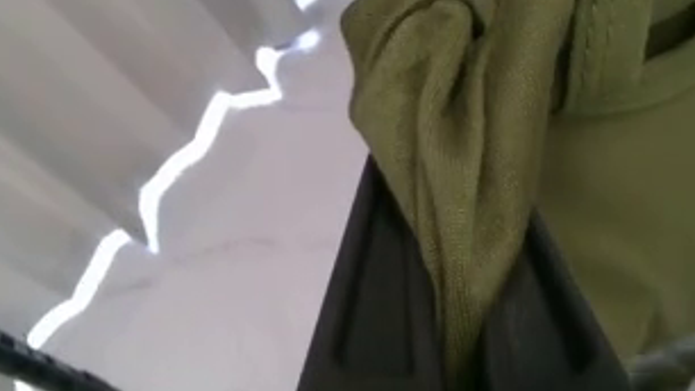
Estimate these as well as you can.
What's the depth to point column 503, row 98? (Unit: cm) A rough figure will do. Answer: About 14 cm
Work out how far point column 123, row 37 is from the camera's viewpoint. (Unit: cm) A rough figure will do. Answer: About 142 cm
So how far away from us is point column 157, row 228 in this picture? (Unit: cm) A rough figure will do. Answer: About 156 cm
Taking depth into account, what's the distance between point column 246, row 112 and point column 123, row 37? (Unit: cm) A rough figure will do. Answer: About 32 cm
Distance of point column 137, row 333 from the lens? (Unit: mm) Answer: About 1446 mm
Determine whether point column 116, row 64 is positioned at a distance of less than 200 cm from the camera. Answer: Yes
